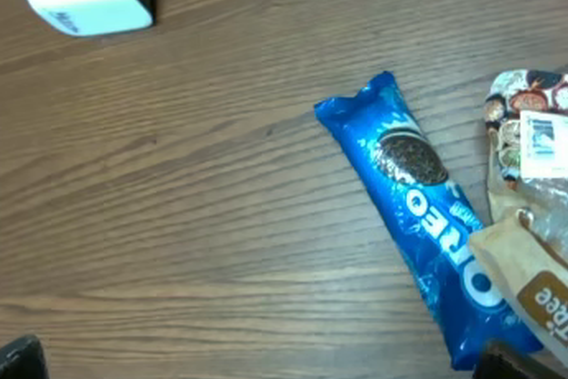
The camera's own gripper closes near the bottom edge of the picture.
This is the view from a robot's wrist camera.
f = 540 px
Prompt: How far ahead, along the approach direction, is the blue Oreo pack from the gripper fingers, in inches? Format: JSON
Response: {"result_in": 8.9}

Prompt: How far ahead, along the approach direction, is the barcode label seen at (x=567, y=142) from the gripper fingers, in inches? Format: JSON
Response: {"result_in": 8.2}

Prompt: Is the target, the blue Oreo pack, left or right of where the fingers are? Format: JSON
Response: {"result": "right"}

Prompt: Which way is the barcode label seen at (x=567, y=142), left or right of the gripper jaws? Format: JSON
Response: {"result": "right"}

